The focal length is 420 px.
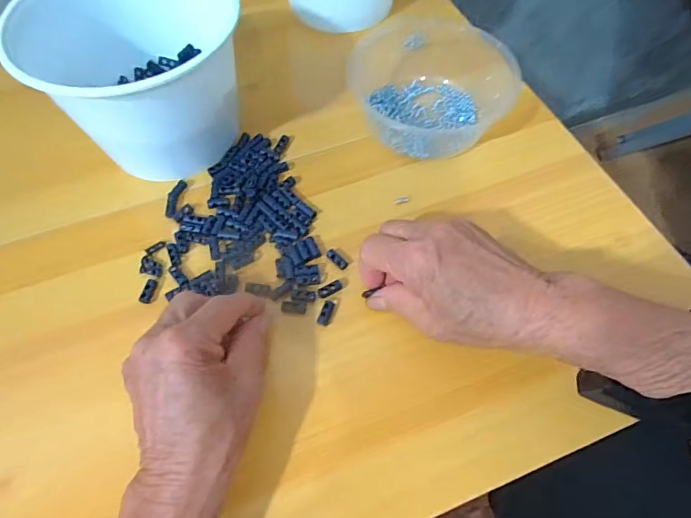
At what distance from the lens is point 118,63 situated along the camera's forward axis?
0.374 meters

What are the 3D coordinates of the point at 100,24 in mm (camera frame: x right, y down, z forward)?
(-207, -198, 350)

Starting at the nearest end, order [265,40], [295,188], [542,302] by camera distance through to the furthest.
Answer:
[542,302], [295,188], [265,40]

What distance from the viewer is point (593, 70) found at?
2.983 feet

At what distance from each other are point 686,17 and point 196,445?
3.740ft

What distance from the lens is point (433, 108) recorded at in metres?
0.403

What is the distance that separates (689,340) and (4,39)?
1.444 ft

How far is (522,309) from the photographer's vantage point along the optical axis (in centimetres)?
22.8

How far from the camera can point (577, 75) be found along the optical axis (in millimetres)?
910

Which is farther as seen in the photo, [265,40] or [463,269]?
[265,40]

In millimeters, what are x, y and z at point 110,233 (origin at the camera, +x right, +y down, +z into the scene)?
(-264, -28, 466)

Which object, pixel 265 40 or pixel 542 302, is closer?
pixel 542 302

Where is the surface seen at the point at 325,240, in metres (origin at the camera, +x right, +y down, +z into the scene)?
(-0.016, -0.015, 0.335)

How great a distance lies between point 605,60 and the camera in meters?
0.887

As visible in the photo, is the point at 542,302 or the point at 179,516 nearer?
the point at 179,516

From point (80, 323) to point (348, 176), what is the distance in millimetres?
249

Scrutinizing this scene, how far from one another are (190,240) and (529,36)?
733 mm

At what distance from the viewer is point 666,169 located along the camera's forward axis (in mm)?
999

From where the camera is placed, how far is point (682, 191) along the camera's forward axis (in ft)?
3.145

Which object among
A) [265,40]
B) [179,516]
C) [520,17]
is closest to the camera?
[179,516]

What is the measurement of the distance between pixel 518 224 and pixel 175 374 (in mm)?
277

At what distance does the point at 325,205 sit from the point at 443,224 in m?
0.125

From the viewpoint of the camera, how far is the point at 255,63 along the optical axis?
1.700 feet
